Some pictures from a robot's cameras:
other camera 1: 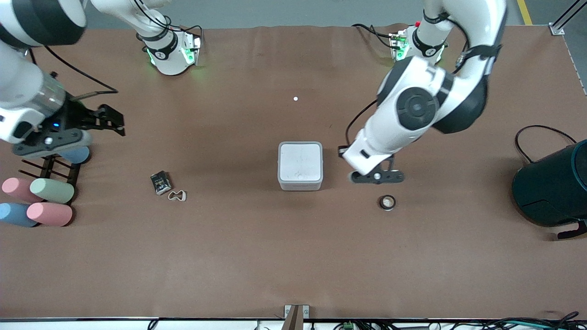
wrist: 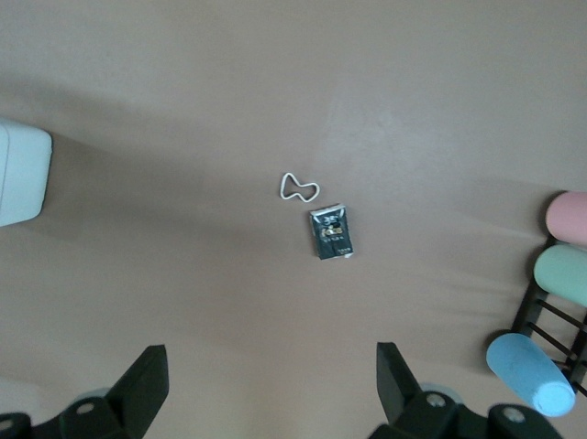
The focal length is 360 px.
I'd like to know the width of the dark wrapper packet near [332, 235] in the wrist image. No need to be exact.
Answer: 5 cm
